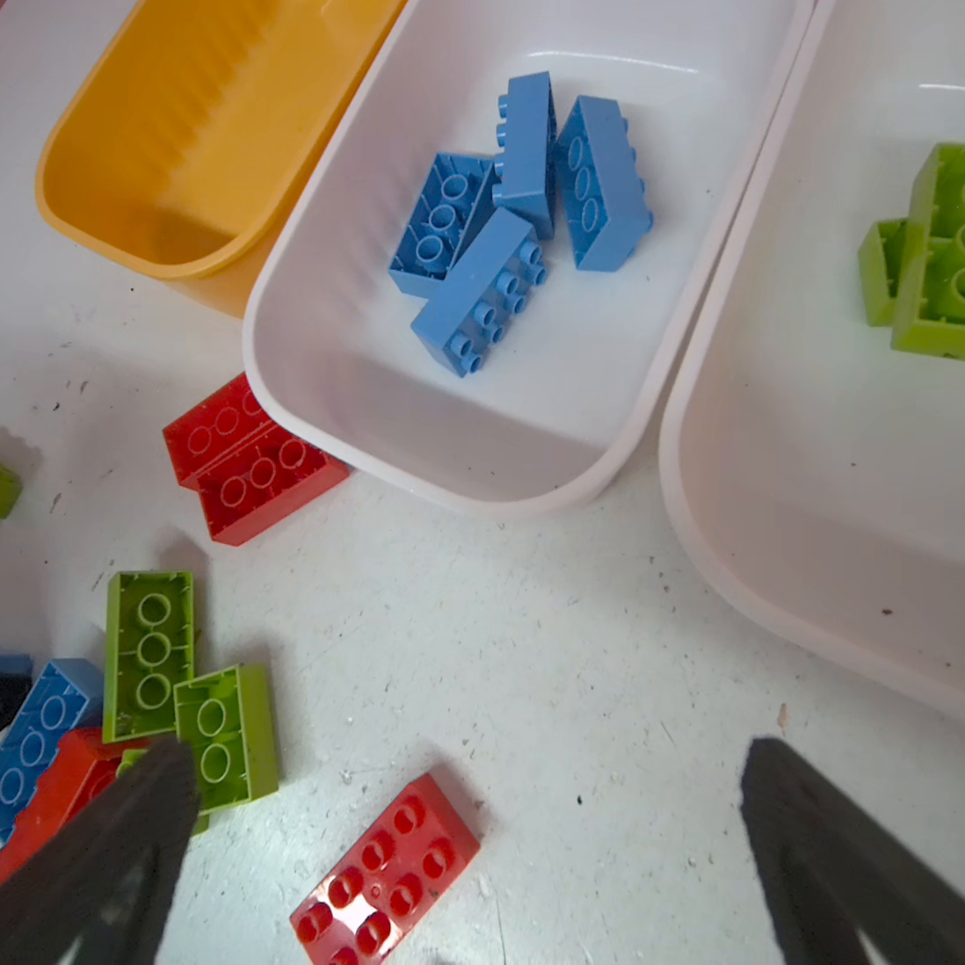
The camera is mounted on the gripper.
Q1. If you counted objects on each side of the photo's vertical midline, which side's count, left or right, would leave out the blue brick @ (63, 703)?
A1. right

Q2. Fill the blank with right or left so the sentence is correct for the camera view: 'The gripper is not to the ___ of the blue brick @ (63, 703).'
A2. left

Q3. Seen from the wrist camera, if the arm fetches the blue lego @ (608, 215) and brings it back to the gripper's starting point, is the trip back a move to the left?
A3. yes

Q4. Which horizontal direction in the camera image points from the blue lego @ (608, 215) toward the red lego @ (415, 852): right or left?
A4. left

